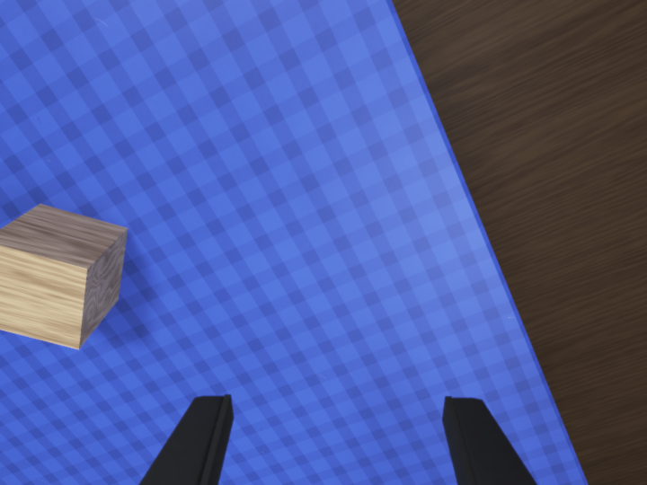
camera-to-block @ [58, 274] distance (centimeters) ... 19.0
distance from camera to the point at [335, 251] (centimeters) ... 22.3
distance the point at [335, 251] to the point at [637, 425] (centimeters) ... 128.4
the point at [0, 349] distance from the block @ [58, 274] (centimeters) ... 10.0
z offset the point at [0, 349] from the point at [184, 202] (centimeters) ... 3.8
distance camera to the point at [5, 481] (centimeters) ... 29.5
